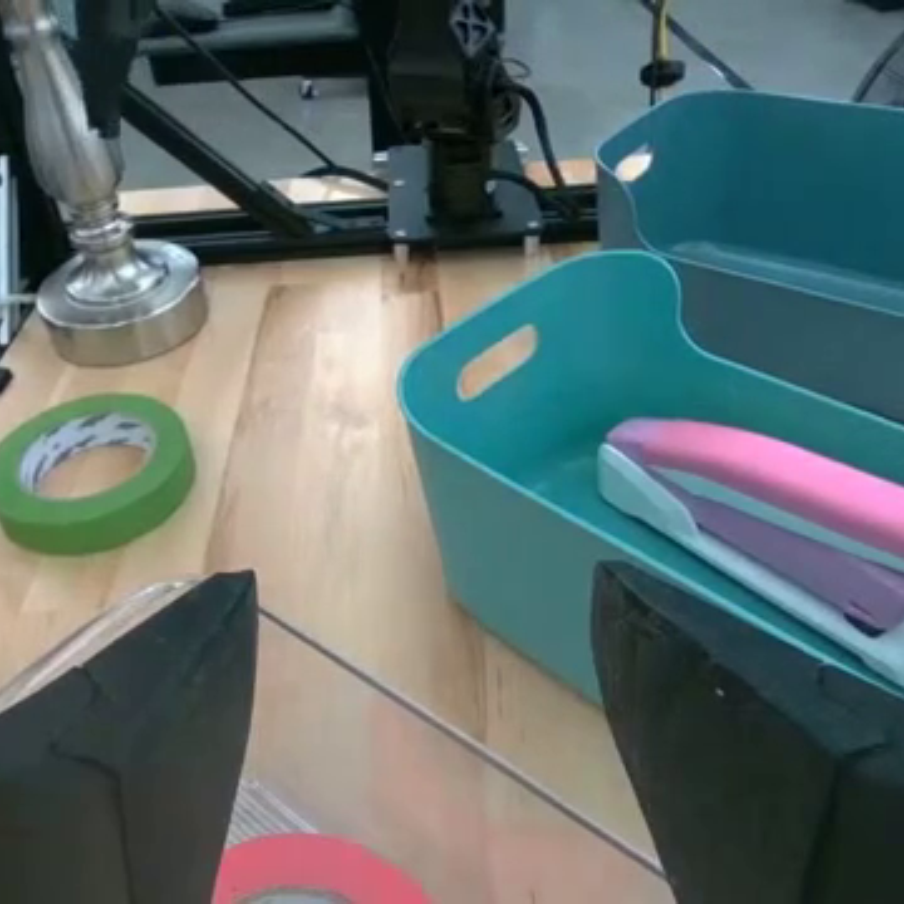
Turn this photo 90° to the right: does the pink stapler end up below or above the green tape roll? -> below
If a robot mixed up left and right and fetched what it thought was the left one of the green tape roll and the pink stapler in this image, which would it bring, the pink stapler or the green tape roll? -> the pink stapler
